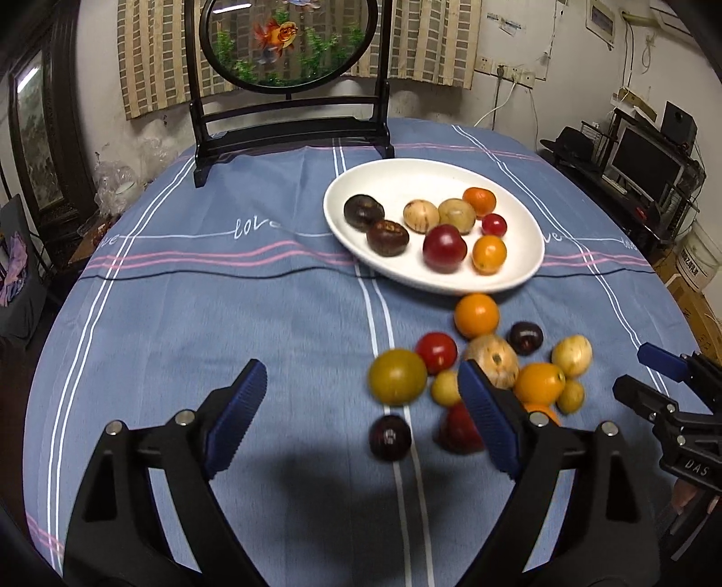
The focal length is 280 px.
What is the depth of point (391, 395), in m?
0.161
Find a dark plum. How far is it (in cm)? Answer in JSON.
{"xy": [390, 437], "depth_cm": 14.4}
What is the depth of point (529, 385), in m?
0.159
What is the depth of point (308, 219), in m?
0.320
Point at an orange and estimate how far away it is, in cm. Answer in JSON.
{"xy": [476, 314], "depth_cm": 19.8}
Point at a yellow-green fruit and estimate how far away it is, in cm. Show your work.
Position in the image: (398, 376)
Edge pixels: (367, 373), (427, 380)
Apparent size = √((427 - 367)² + (380 - 373)²) = 60 px
Physical size ≈ 3.8 cm
Depth = focal length · physical size / apparent size = 280 · 3.8 / 60 = 17.7 cm
